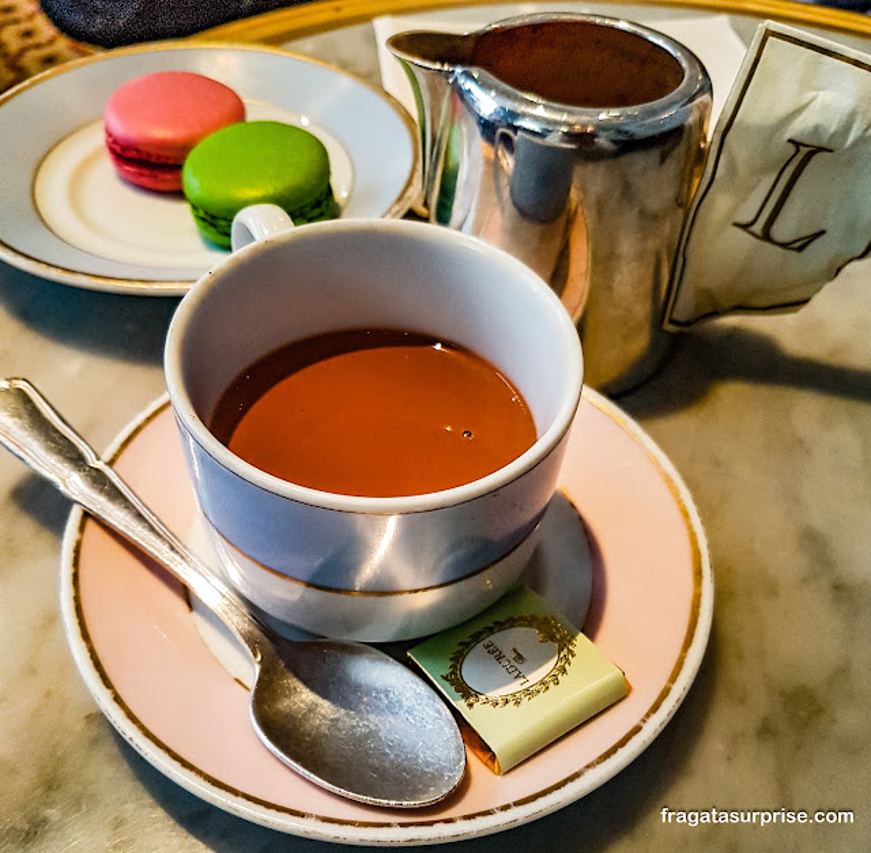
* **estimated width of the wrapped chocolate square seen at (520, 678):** 3.8 cm
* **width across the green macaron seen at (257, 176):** 4.3 cm
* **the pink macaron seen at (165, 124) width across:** 4.2 cm
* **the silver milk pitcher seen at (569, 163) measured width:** 7.5 cm
